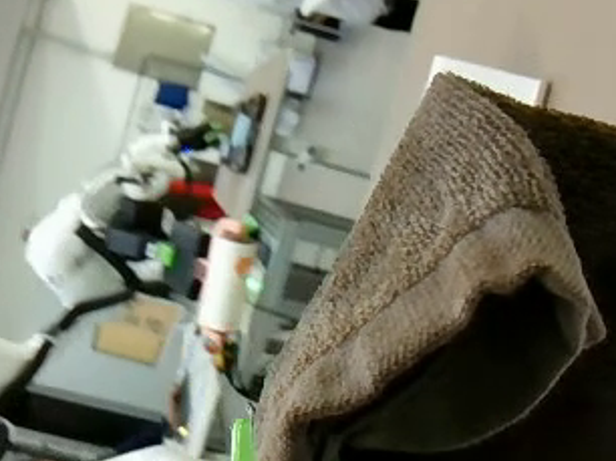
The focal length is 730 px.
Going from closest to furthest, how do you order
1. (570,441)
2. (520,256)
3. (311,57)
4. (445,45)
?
(520,256) → (570,441) → (445,45) → (311,57)

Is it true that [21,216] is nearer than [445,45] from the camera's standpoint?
No

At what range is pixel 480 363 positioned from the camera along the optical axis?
0.115 m

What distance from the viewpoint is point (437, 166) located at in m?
0.106

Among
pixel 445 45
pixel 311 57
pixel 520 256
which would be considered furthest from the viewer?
pixel 311 57

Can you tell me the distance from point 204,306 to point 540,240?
735 mm

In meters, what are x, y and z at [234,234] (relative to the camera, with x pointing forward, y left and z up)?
(0.799, 0.080, -0.004)

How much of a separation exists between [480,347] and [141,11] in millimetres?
6186

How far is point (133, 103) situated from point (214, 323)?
17.514 ft

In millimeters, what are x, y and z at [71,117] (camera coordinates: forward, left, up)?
(5711, 1907, 921)

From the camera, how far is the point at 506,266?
3.49 inches

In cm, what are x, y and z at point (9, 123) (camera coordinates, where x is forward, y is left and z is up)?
(554.9, 239.4, 86.8)

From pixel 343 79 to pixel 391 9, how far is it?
9.003ft

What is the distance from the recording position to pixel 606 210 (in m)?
0.120

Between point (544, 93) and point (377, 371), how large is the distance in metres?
0.619

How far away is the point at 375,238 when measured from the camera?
10.7cm

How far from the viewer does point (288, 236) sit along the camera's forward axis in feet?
8.136

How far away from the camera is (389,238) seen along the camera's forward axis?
0.344ft

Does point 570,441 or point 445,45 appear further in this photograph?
point 445,45

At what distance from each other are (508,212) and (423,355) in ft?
0.070

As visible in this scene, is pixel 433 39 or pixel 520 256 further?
pixel 433 39

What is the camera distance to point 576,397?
127mm

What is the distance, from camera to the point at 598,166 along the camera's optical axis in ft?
0.393
